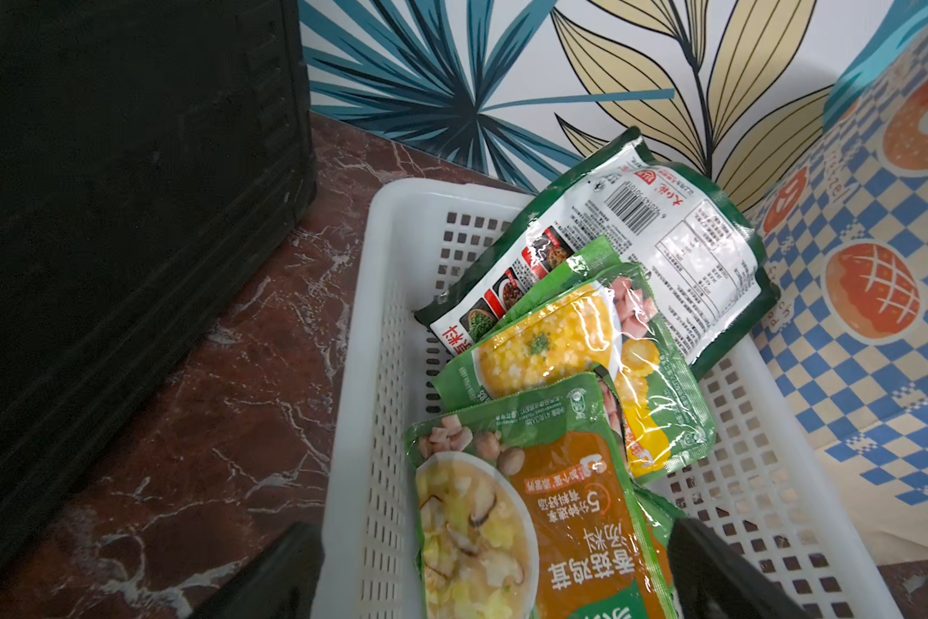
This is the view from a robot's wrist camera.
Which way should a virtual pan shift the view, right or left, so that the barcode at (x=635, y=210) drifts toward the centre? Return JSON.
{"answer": "right"}
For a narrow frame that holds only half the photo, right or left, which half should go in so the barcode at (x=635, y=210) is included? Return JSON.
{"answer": "right"}
